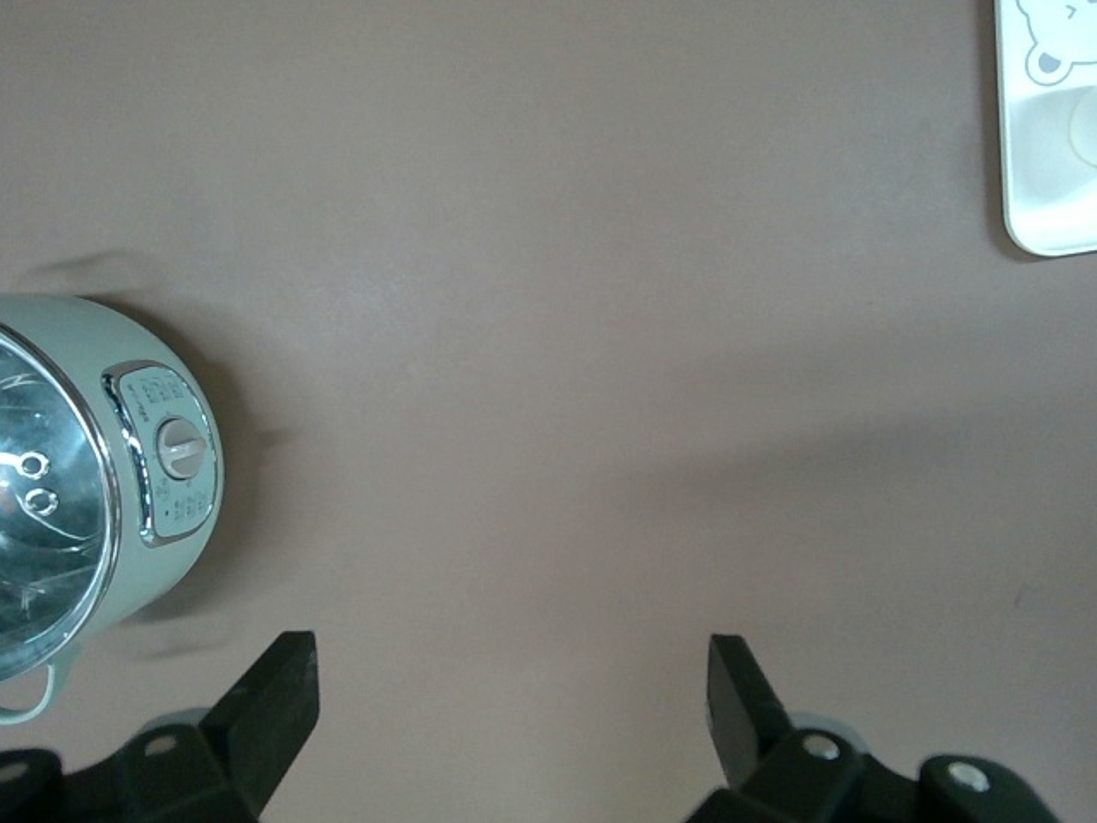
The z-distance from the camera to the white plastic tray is 45.4 cm.
